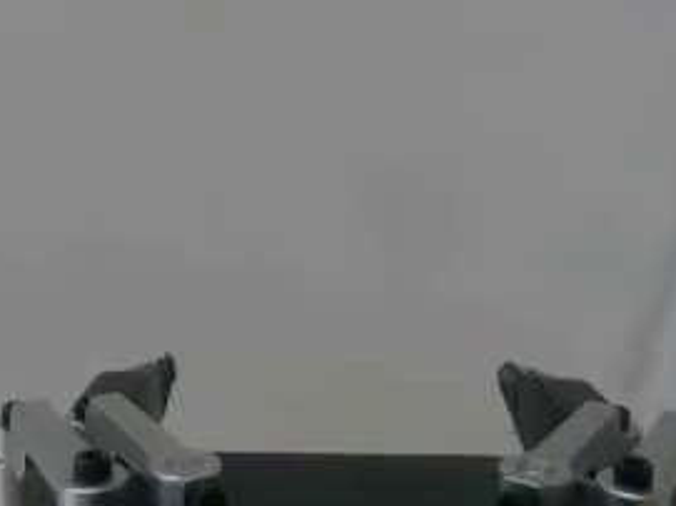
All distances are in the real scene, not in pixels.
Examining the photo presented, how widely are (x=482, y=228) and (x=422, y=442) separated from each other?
18.2 cm

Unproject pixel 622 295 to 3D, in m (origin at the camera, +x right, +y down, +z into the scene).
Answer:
(0.220, 0.031, 0.649)

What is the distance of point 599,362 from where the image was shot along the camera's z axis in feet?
2.169

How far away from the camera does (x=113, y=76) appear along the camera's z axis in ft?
2.126

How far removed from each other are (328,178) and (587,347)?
0.243 metres

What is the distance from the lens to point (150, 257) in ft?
2.213

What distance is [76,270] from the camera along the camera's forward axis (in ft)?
2.237

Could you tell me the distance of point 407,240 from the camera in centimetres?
65.5

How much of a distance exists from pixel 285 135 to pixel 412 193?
11.0cm

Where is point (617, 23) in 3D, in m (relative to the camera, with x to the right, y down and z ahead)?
(0.210, -0.173, 0.610)

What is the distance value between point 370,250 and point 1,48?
344mm

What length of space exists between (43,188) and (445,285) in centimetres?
33.8

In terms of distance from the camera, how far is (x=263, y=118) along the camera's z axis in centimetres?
64.5

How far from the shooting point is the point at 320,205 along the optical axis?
25.79 inches

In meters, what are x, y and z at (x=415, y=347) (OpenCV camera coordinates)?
(0.061, 0.074, 0.671)

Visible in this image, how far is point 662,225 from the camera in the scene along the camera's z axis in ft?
2.086

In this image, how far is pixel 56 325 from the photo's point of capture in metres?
0.693

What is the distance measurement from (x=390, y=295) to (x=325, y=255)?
61mm
